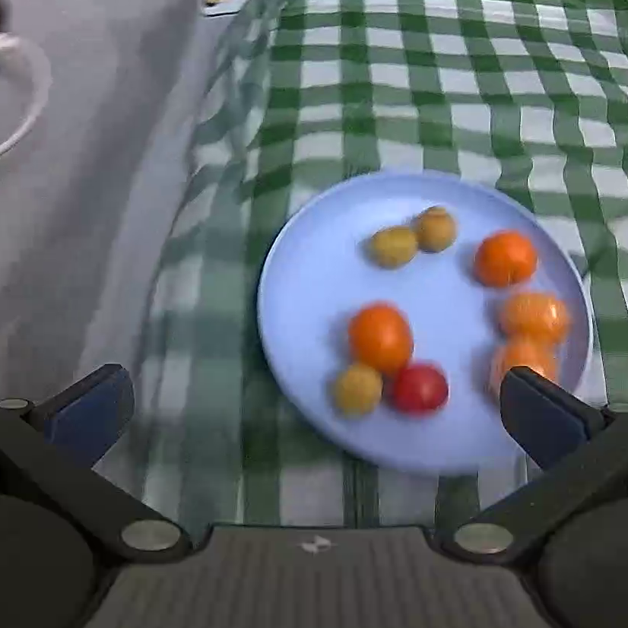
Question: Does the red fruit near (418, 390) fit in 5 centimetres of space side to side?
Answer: yes

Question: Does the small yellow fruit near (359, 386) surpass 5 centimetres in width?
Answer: no

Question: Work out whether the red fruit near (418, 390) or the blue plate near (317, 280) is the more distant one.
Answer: the blue plate

